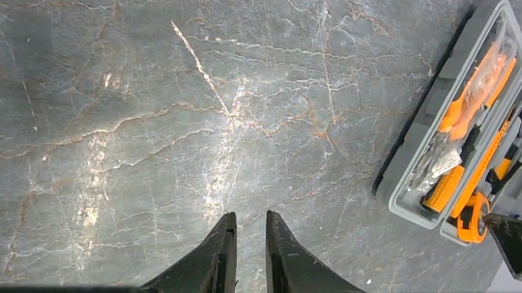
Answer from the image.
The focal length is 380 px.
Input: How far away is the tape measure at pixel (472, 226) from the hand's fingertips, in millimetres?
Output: 394 mm
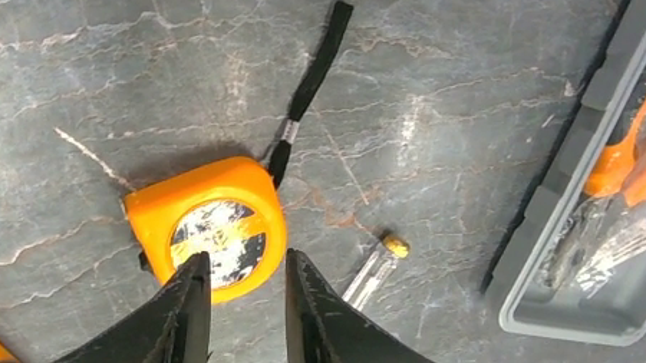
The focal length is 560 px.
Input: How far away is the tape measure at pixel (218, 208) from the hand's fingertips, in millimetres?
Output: 77 mm
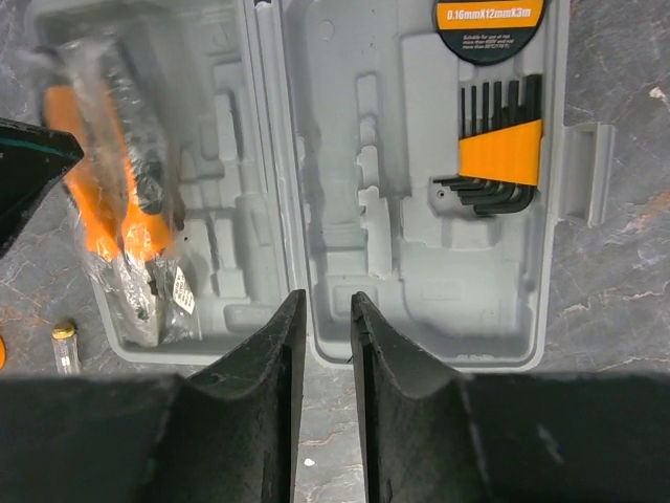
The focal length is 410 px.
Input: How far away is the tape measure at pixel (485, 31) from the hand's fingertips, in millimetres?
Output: 137 mm
